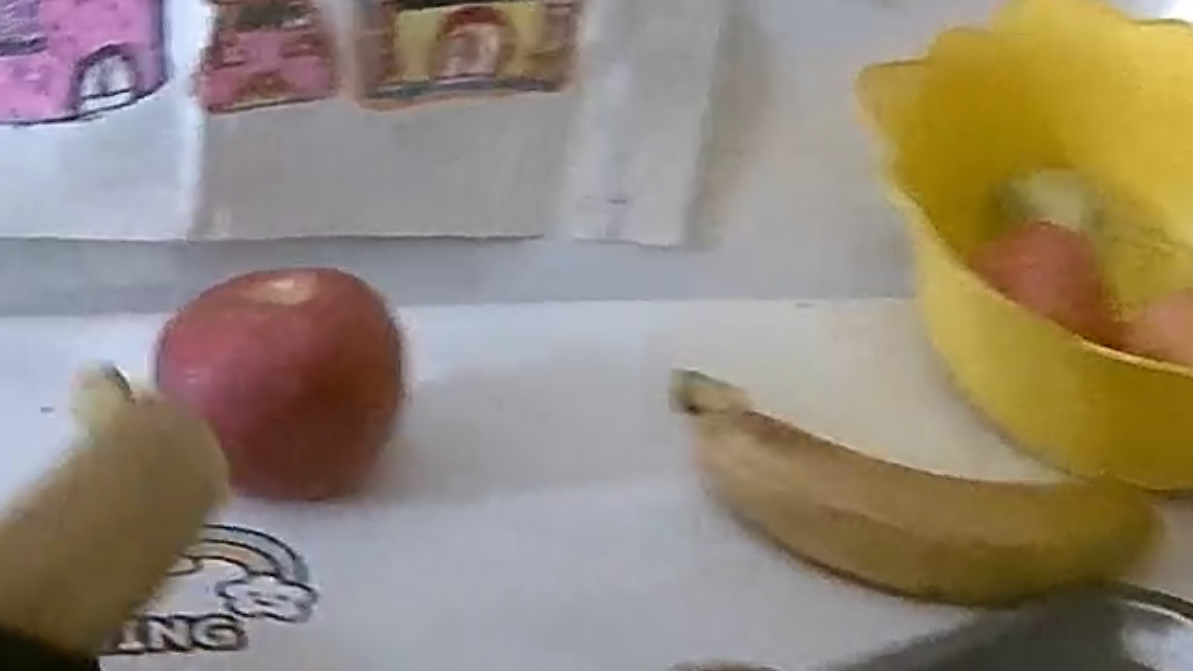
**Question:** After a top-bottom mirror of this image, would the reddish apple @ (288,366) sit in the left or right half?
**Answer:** left

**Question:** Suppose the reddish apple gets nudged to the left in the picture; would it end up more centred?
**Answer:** no

